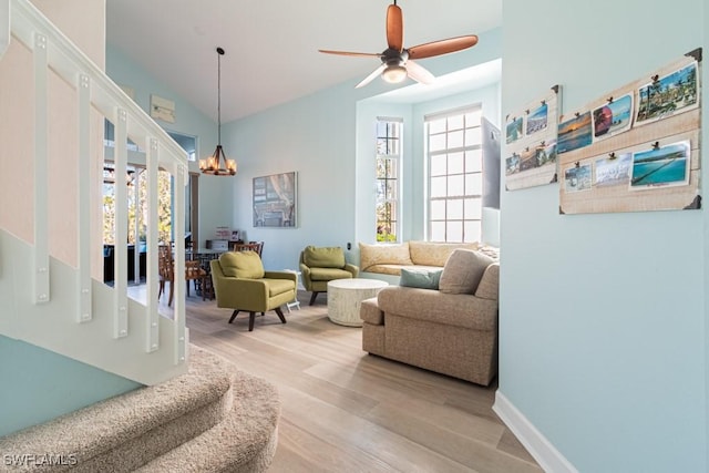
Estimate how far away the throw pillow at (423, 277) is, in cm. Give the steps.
Endpoints: (399, 277), (440, 279)
Actual size: about 34.5 cm
Size in pixels = sqrt((440 - 399)^2 + (279 - 277)^2) = 41 px
Focal length: about 320 px
Depth = focal length * actual size / size in pixels = 320 * 34.5 / 41 = 269.3 cm
